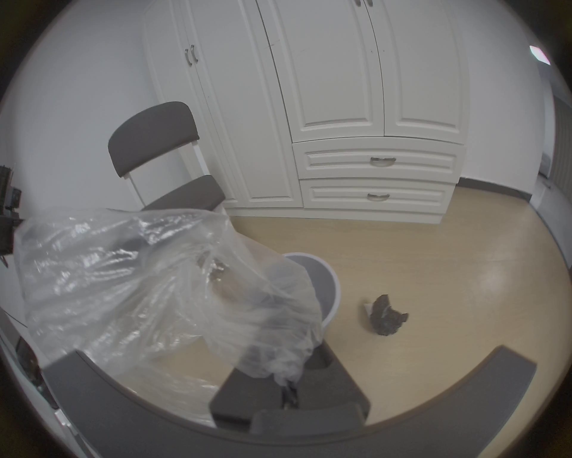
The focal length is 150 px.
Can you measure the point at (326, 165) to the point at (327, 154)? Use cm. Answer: 5.1
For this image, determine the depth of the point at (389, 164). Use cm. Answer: 55.7
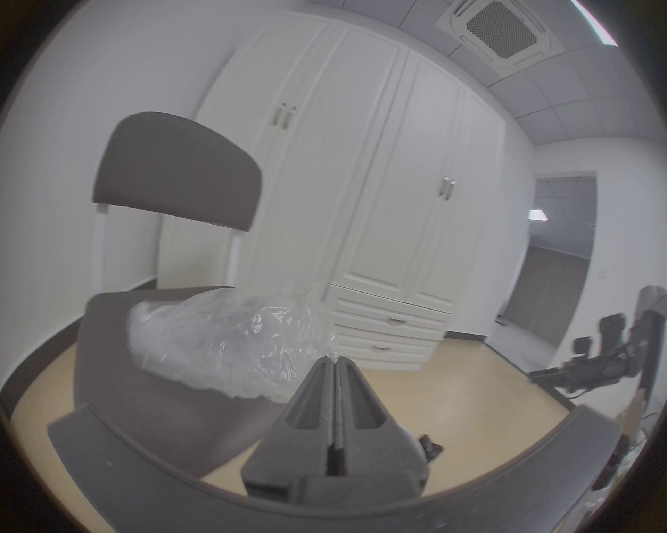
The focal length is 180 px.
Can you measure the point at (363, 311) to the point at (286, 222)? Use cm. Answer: 51.7
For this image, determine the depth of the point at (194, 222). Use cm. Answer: 61.4
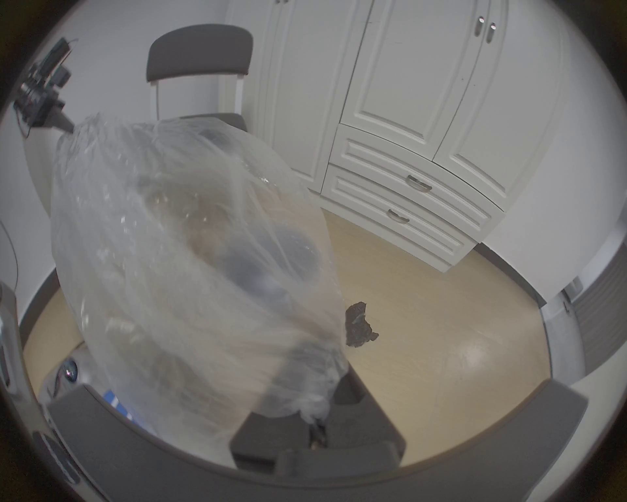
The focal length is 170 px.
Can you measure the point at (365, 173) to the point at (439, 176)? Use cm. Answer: 30.0
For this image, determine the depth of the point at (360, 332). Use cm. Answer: 36.5
